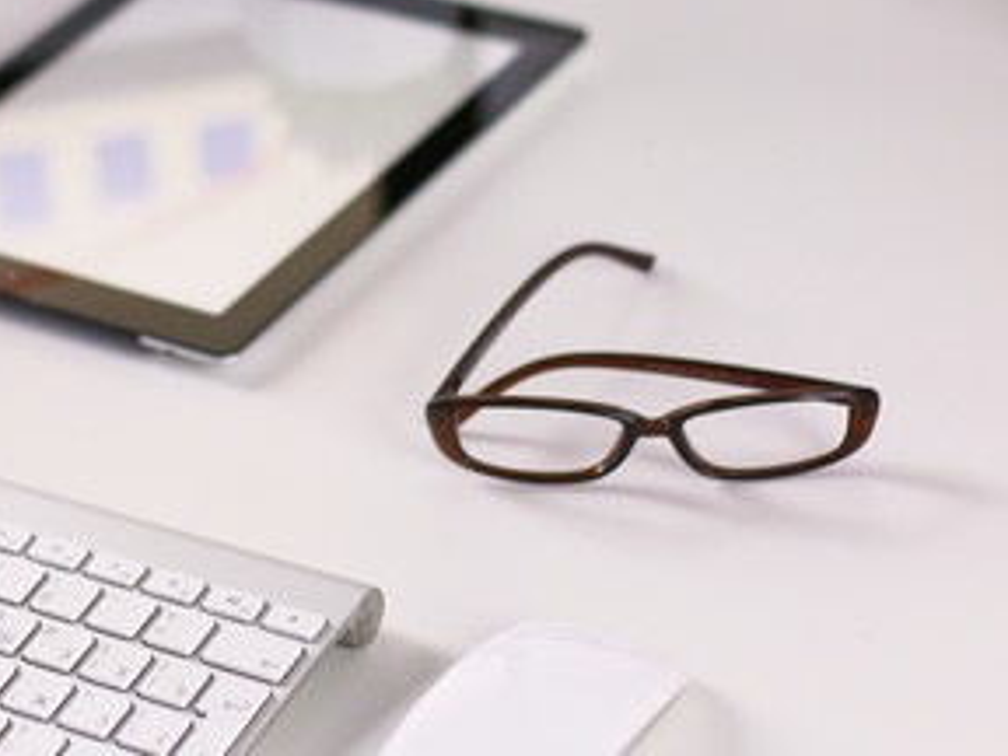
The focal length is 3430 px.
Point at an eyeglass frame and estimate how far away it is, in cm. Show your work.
Pixel: (631, 421)
Edge pixels: (446, 379), (876, 414)
Apparent size = √((876 − 446)² + (414 − 379)²) = 431 px
Physical size ≈ 12.9 cm
Distance = focal length × physical size ÷ apparent size = 3430 × 12.9 ÷ 431 = 102.7 cm
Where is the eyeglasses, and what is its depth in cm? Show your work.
Pixel: (610, 428)
Edge pixels: (432, 400), (873, 425)
Apparent size = √((873 − 432)² + (425 − 400)²) = 442 px
Physical size ≈ 13.2 cm
Distance = focal length × physical size ÷ apparent size = 3430 × 13.2 ÷ 442 = 102.4 cm
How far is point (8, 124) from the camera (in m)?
1.20
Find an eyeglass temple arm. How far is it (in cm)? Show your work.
Pixel: (526, 292)
Edge pixels: (435, 393), (617, 246)
Apparent size = √((617 − 435)² + (393 − 246)²) = 234 px
Physical size ≈ 7.4 cm
Distance = focal length × physical size ÷ apparent size = 3430 × 7.4 ÷ 234 = 108.5 cm
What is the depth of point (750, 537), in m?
0.99
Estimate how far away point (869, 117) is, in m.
1.15
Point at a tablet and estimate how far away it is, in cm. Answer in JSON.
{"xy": [194, 145], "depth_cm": 117.7}
